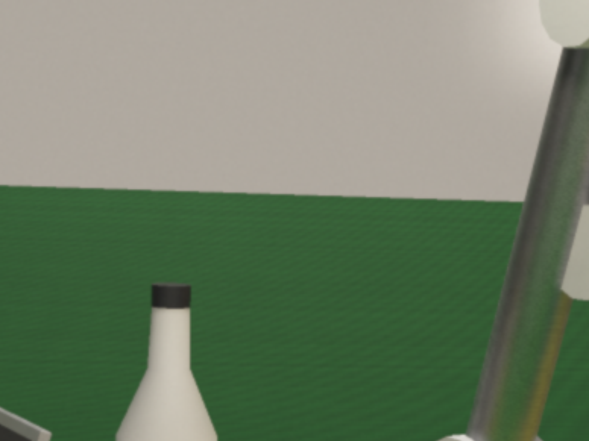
- For the log: distance between point (x=175, y=243) and point (x=272, y=293) in metres?
- 0.13 m.
- Is point (x=173, y=337) more than 0.55 m from where the picture was taken?
- Yes.
- Pick the nearer of point (x=272, y=293) and point (x=178, y=438).
- Point (x=178, y=438).
- If I drew a straight line from point (x=178, y=438) to point (x=173, y=337), how long would it be in metres?
- 0.08 m.
- Range to point (x=175, y=243) in metres?
- 1.60 m.
